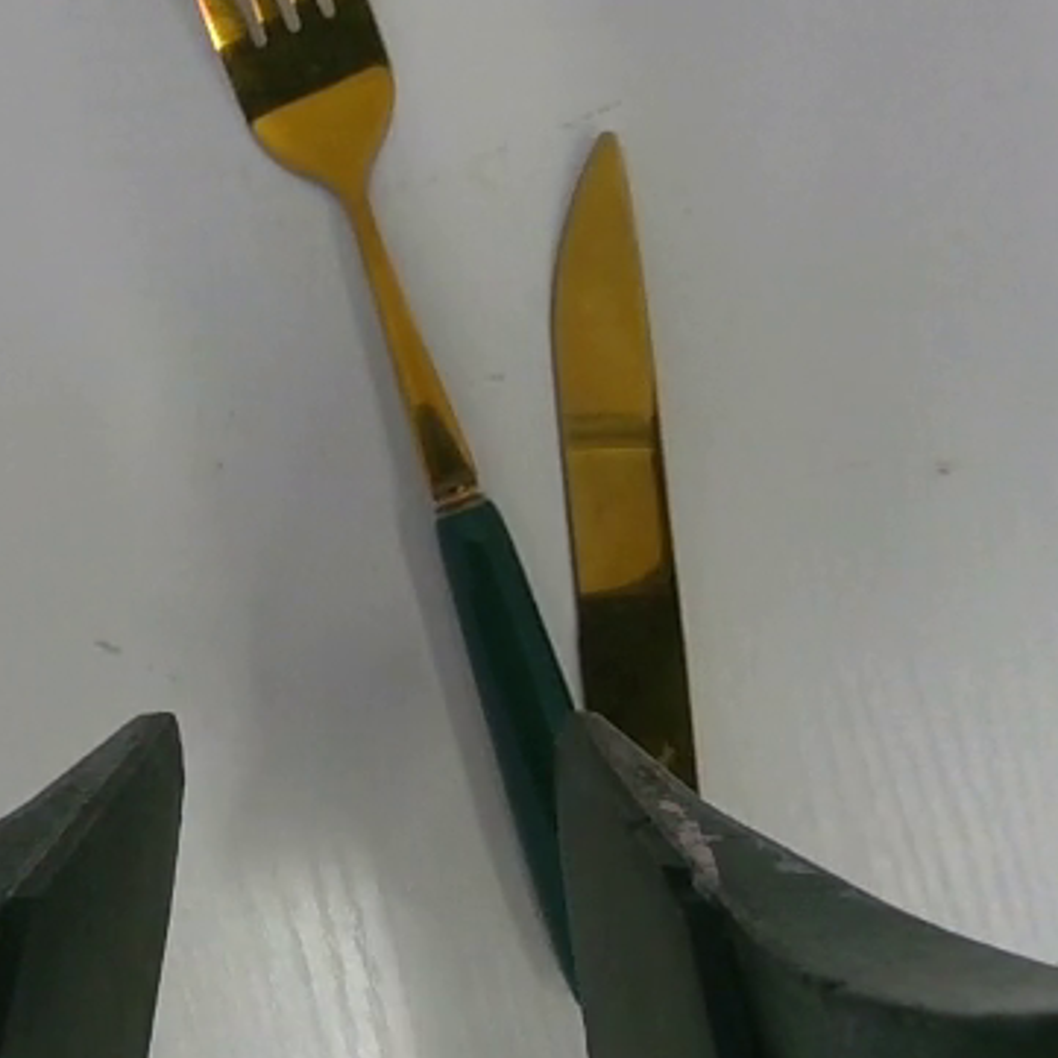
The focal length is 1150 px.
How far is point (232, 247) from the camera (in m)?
0.18
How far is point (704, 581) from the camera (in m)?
0.17
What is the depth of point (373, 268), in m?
0.17
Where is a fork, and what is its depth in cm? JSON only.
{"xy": [309, 63], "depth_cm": 17.2}
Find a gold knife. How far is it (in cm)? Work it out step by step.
Pixel: (634, 666)
Edges: (564, 468), (660, 457)
Apparent size = √((660 − 564)² + (468 − 457)²) = 97 px
Actual size ≈ 1.4 cm
Distance = focal length × actual size ÷ apparent size = 1150 × 1.4 ÷ 97 = 16.6 cm
